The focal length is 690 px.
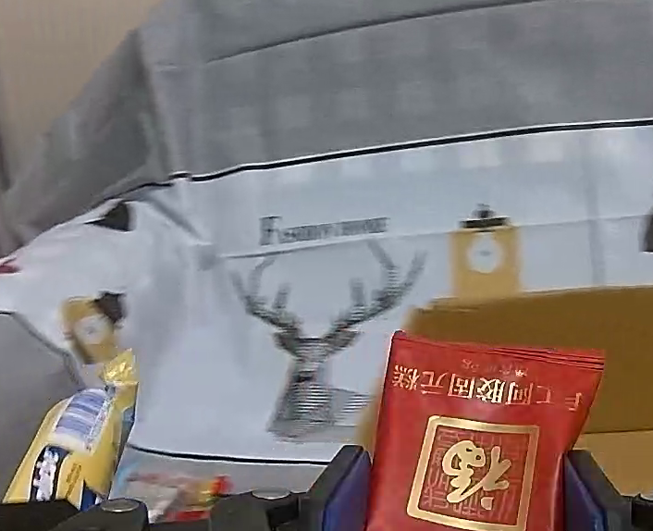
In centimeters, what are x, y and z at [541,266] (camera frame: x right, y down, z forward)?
(18.2, 0.0, 56.9)

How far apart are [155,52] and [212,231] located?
0.684ft

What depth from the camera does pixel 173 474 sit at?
1.708 feet

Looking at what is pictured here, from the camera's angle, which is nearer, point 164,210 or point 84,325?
point 84,325

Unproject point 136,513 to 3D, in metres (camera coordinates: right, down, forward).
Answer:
(-0.028, 0.034, 0.092)

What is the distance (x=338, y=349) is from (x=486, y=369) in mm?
466

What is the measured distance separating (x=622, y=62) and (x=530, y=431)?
53.5 cm

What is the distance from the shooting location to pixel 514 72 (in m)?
0.603

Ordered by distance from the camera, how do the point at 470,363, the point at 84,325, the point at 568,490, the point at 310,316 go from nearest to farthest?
1. the point at 568,490
2. the point at 470,363
3. the point at 84,325
4. the point at 310,316

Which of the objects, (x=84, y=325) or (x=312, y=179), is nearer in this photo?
(x=84, y=325)

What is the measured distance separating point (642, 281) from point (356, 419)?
26.3 cm

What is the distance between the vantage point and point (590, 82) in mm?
578

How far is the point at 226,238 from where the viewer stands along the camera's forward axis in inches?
27.43

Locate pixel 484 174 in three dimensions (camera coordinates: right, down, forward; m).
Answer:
(0.140, -0.083, 0.608)

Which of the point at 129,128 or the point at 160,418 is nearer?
the point at 160,418

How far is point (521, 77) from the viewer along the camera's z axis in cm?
60.1

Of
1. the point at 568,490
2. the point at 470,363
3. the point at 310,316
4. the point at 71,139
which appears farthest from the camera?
the point at 71,139

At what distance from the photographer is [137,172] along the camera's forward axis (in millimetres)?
752

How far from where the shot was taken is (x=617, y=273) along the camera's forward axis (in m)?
0.543

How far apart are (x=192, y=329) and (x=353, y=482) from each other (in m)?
0.567

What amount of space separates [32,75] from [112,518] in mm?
1091

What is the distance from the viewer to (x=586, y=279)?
55.1 cm

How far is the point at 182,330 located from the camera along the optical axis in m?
0.665
